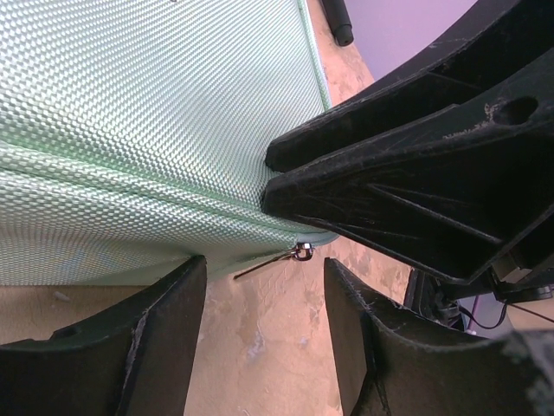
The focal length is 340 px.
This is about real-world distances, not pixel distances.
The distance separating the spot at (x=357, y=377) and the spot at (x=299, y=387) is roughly 6.2 inches.
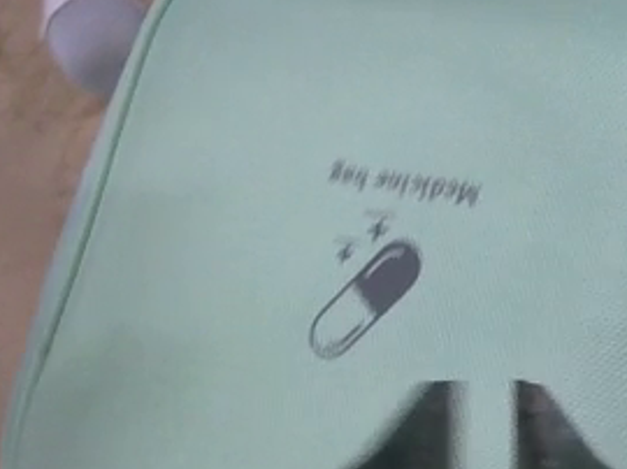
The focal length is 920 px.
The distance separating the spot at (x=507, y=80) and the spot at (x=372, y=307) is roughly 2.9 inches.
